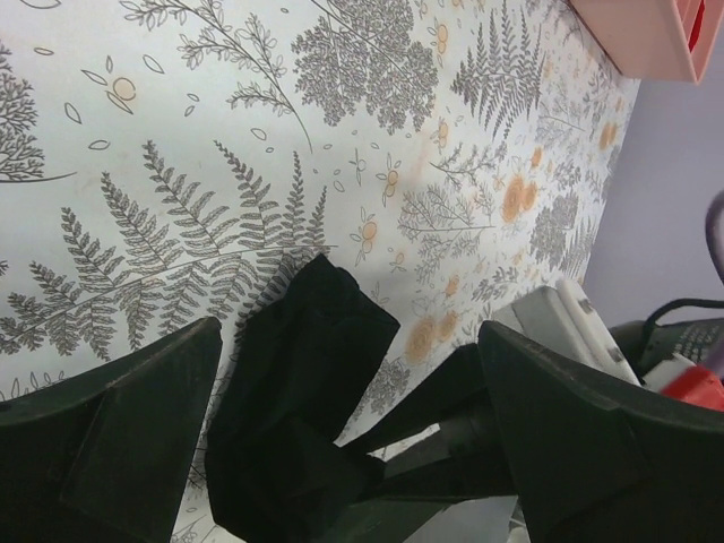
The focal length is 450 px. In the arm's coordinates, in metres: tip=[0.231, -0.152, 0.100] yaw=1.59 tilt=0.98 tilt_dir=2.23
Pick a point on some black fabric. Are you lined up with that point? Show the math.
Black fabric: at (279, 477)
Going straight down, the gripper lands at: (210, 273)
Error right in the image ≈ 0.004 m
Error up in the image ≈ -0.099 m
Image right, in the arm's axes = (cos(yaw), sin(yaw)) = (cos(1.59), sin(1.59)) = (-0.019, 1.000)
Image up, in the arm's axes = (-sin(yaw), cos(yaw)) = (-1.000, -0.019)
Move = error right × image right + error up × image up = 0.004 × (-0.019, 1.000) + (-0.099) × (-1.000, -0.019) = (0.099, 0.006) m
Goal = tip + move = (0.231, -0.152) + (0.099, 0.006) = (0.330, -0.146) m
Length of the move = √(0.099² + 0.006²) = 0.099 m
Lined up (within 0.02 m)? 0.099 ≥ 0.02, so no
